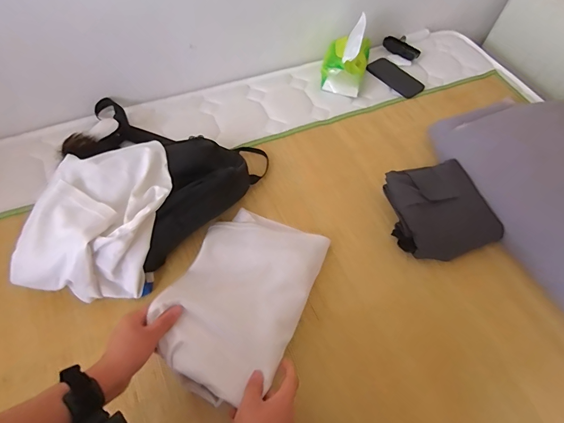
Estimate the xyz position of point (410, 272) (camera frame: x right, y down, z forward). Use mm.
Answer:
(247, 118, 691)

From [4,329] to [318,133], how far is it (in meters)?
0.704

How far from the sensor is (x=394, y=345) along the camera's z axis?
0.625m

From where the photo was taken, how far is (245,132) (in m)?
0.861

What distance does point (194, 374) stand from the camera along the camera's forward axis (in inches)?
18.85

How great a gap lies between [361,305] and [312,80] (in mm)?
602

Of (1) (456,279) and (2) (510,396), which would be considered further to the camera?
(1) (456,279)

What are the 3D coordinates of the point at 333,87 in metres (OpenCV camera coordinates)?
(0.133, -0.319, 0.929)

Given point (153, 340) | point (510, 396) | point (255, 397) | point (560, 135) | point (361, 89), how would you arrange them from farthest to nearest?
point (361, 89), point (560, 135), point (510, 396), point (153, 340), point (255, 397)

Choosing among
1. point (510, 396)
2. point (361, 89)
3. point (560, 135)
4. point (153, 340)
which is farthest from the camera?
point (361, 89)

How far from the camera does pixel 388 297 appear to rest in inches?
26.47

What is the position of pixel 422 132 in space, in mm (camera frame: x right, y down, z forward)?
(337, -189, 860)

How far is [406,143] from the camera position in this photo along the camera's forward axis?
0.843 metres

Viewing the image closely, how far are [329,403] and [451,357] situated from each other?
218 millimetres

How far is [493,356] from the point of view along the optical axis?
1.968 feet

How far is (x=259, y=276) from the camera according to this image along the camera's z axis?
609 mm

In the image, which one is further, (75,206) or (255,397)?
(75,206)

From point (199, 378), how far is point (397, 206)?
1.544ft

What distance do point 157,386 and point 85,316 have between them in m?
0.169

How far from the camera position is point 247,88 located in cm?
93.6

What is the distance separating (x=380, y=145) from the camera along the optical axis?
0.839 m

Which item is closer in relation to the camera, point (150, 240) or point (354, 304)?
point (150, 240)

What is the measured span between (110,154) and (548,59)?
120.6 centimetres
